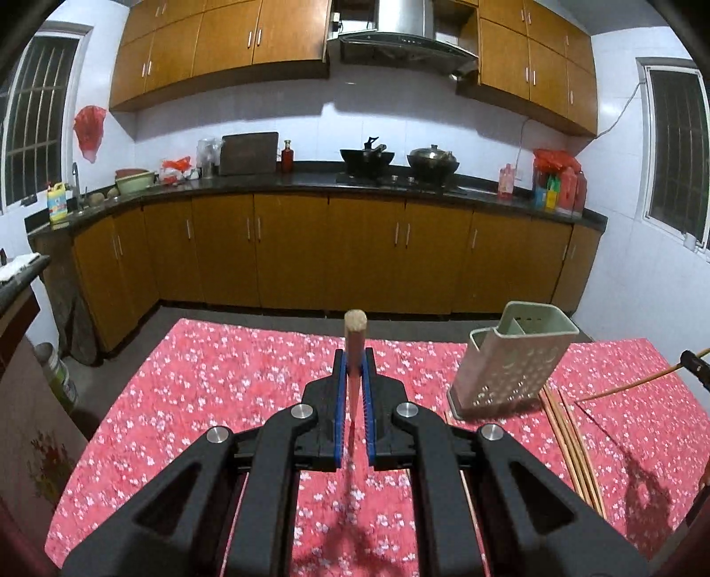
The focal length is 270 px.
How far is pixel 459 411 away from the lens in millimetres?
301

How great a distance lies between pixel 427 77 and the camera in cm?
142.6

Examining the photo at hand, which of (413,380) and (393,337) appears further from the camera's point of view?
(393,337)

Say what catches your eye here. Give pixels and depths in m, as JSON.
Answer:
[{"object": "pale green perforated holder", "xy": [511, 360], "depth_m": 0.252}, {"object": "red flowered tablecloth", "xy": [200, 400], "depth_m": 0.293}]

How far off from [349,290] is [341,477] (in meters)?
1.286

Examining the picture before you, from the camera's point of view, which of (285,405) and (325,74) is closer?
(285,405)

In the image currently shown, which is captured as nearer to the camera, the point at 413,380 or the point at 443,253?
the point at 413,380

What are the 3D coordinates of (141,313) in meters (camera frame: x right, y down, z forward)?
(-1.299, 0.152, 1.296)

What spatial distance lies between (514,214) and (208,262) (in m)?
1.757

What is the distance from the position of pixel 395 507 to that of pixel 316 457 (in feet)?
0.743

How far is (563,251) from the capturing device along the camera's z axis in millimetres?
1414

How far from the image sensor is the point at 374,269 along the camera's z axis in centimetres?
145.2

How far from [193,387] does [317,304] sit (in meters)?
1.235

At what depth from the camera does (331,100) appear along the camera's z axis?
150.6 cm

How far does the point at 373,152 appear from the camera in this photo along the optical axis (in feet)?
4.281

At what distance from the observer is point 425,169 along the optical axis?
4.716 feet

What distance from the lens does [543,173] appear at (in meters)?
1.594

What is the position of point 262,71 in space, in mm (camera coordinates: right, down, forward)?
(-550, -1308, 1198)
